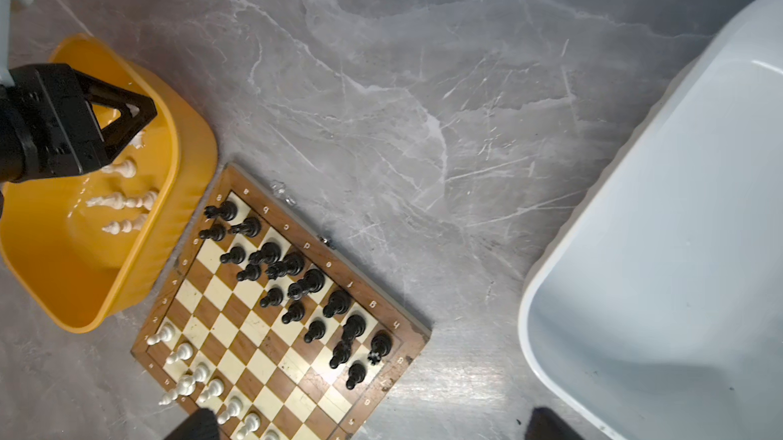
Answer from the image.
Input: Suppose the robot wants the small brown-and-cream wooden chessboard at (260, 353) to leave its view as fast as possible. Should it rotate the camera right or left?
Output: Right.
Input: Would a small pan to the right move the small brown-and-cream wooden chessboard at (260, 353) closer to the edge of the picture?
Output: Yes.
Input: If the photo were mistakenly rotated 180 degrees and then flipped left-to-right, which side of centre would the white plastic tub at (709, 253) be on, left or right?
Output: Right.
